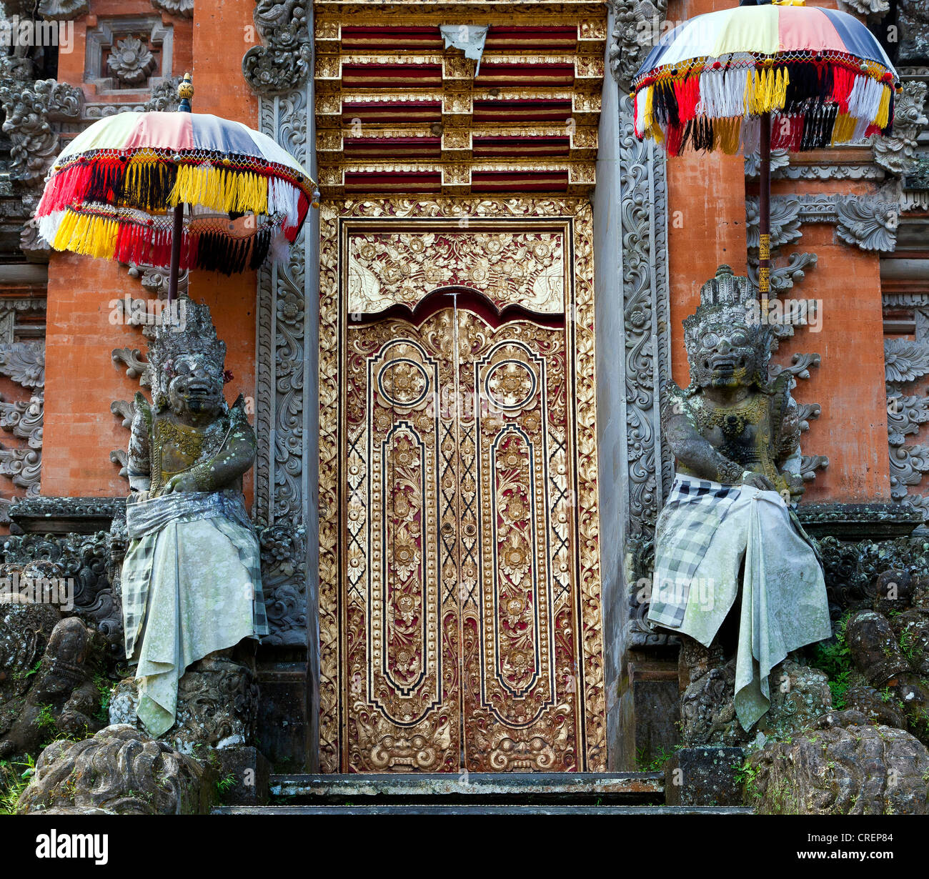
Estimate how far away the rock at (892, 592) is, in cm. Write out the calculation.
Edge pixels: (894, 569), (894, 612)
Real span ≈ 28.0 cm
Span in pixels = 612 - 569 = 43 px
Focal length ≈ 1660 px
Distance = focal length · real span / span in pixels = 1660 · 28.0 / 43 = 1080.9 cm
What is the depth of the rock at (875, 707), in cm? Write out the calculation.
Edge pixels: (846, 692), (906, 720)
Real span ≈ 39.9 cm
Span in pixels = √((906 - 846)² + (720 - 692)²) = 66 px
Distance = focal length · real span / span in pixels = 1660 · 39.9 / 66 = 1003.5 cm
